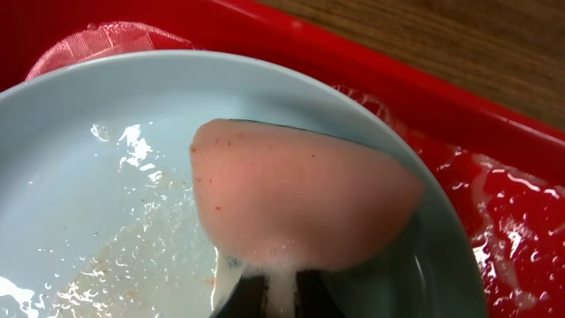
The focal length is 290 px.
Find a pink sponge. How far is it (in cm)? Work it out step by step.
Location: (309, 198)
Edge pixels: (290, 268), (313, 133)
Span in pixels = sqrt((313 - 290)^2 + (268 - 133)^2) = 137 px
Actual span: about 4.0 cm
Distance from the camera = focal length * actual span / span in pixels = 290 * 4.0 / 137 = 8.5 cm
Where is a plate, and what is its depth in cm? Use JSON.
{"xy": [109, 253], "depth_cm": 10.0}
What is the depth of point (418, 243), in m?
0.10
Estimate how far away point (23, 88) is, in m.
0.08
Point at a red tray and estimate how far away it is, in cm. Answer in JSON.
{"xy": [491, 153], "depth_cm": 10.6}
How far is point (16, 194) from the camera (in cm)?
9.5
